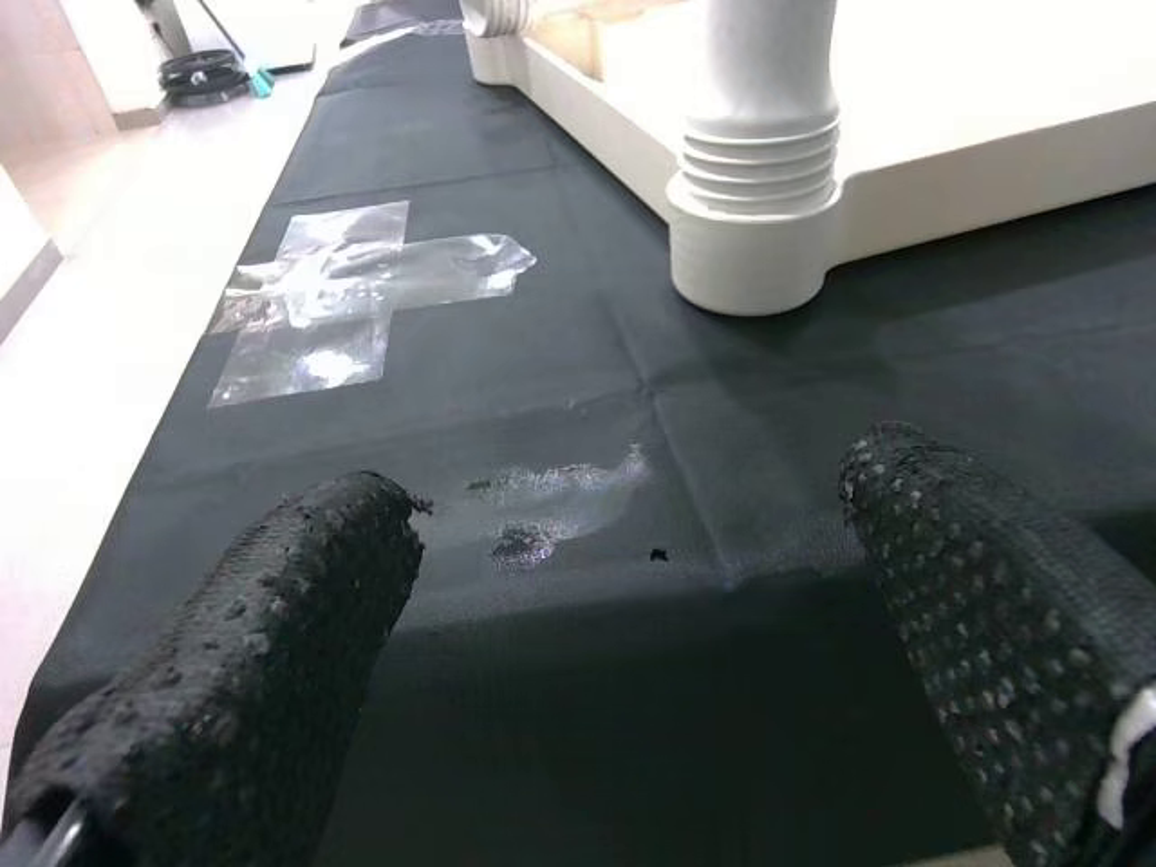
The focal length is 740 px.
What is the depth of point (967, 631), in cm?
7.2
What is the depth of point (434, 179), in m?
0.342
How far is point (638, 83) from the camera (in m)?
0.375
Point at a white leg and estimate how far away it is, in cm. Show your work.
Location: (752, 194)
Edge pixels: (680, 158), (833, 158)
Apparent size = 833 - 680 = 153 px
Physical size: about 4.2 cm
Depth = focal length * physical size / apparent size = 740 * 4.2 / 153 = 20.3 cm
